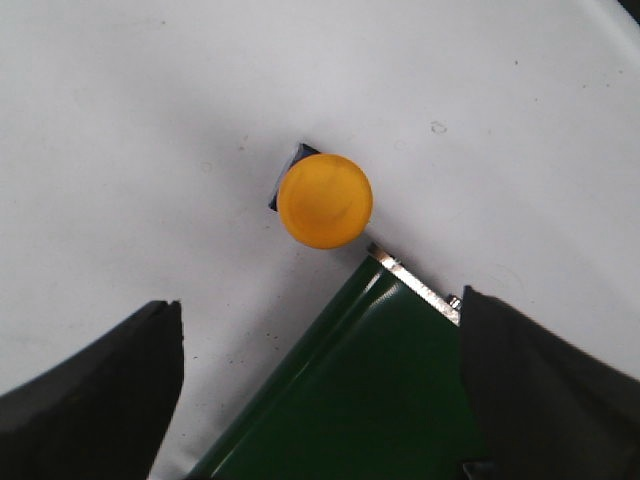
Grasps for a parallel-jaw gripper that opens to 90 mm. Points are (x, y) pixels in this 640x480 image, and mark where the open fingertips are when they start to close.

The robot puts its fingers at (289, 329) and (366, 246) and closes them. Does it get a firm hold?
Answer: No

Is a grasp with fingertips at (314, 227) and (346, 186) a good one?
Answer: No

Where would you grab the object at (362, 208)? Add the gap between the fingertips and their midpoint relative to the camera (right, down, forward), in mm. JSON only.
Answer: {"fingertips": [[274, 247], [357, 141]], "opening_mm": 61, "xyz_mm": [-2, -10, 221]}

